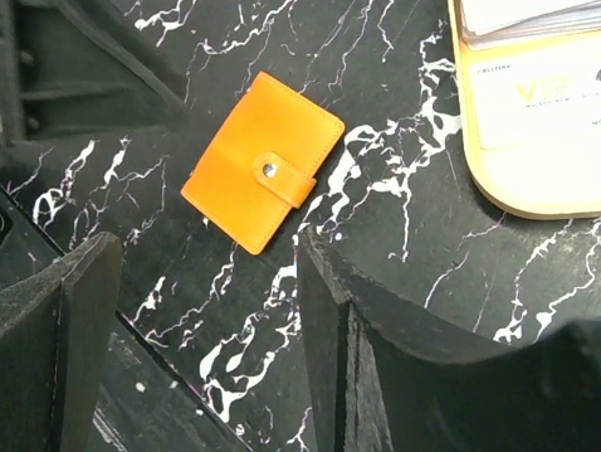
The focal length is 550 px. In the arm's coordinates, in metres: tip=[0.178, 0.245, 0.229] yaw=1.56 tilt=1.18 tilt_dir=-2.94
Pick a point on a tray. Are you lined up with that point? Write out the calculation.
Tray: at (594, 174)
Where the gripper would land, going straight down: (376, 285)
Offset right in the picture ≈ 0.122 m
Offset up in the picture ≈ 0.054 m
Picture right, in the arm's axes = (cos(yaw), sin(yaw)) = (cos(1.56), sin(1.56)) = (0.011, 1.000)
Picture up, in the arm's axes = (-sin(yaw), cos(yaw)) = (-1.000, 0.011)
Move = offset right * picture right + offset up * picture up = 0.122 * (0.011, 1.000) + 0.054 * (-1.000, 0.011) = (-0.053, 0.123) m
Target = tip + move = (0.178, 0.245) + (-0.053, 0.123) = (0.125, 0.368) m
Length of the move = sqrt((-0.053)^2 + 0.123^2) = 0.134 m
Lined up (within 0.02 m)? 0.134 >= 0.02, so no
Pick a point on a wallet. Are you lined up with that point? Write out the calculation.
Wallet: at (249, 184)
Where the gripper would land, going straight down: (376, 285)
Offset right in the picture ≈ -0.076 m
Offset up in the picture ≈ 0.068 m
Picture right, in the arm's axes = (cos(yaw), sin(yaw)) = (cos(1.56), sin(1.56)) = (0.011, 1.000)
Picture up, in the arm's axes = (-sin(yaw), cos(yaw)) = (-1.000, 0.011)
Move = offset right * picture right + offset up * picture up = -0.076 * (0.011, 1.000) + 0.068 * (-1.000, 0.011) = (-0.069, -0.075) m
Target = tip + move = (0.178, 0.245) + (-0.069, -0.075) = (0.109, 0.170) m
Length of the move = sqrt((-0.069)^2 + (-0.075)^2) = 0.102 m
Lined up (within 0.02 m)? 0.102 >= 0.02, so no
